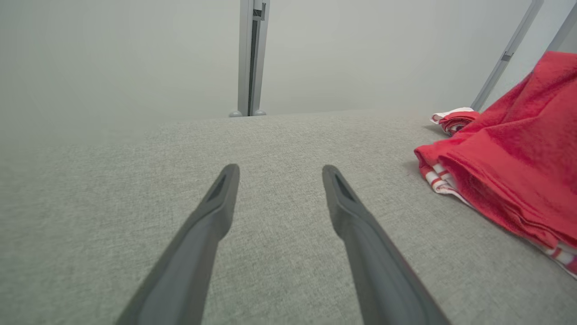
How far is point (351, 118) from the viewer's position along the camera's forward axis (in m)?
0.351

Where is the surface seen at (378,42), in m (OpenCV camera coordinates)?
(0.272, -0.339, 0.658)

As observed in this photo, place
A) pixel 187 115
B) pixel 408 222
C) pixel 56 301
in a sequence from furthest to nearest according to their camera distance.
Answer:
pixel 187 115 → pixel 408 222 → pixel 56 301

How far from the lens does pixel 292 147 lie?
0.825 ft

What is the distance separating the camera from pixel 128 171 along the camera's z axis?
18.9 centimetres

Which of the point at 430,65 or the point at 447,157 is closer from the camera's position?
the point at 447,157

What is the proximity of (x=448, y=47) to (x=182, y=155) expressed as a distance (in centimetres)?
94.2

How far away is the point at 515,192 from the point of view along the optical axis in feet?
0.614

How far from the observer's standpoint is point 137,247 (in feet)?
0.437

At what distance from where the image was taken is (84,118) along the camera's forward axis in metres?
0.485

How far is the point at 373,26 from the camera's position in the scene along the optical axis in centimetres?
62.4

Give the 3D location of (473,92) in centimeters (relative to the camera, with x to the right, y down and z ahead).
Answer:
(82.4, -28.2, 95.9)

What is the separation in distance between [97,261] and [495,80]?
1364 millimetres

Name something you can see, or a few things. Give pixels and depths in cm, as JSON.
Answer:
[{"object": "pale grey wall", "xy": [135, 53], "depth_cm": 45.5}, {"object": "upright post", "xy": [250, 53], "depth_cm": 55.2}]

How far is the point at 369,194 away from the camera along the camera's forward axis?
200 millimetres

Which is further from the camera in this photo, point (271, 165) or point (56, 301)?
point (271, 165)

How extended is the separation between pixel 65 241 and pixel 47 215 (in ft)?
0.104

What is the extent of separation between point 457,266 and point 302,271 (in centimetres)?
11.3
